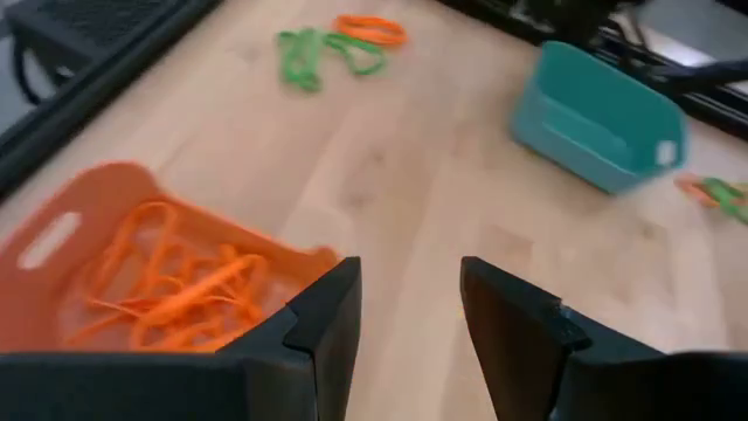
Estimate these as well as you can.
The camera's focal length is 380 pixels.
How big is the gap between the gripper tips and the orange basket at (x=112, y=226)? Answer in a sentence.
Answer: The orange basket at (x=112, y=226) lies roughly 0.200 m from the fingertips.
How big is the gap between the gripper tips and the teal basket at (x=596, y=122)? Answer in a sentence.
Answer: The teal basket at (x=596, y=122) lies roughly 0.398 m from the fingertips.
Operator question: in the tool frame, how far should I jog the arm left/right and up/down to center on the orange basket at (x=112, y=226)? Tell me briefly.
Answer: It's 0.166 m to the left and 0.027 m down.
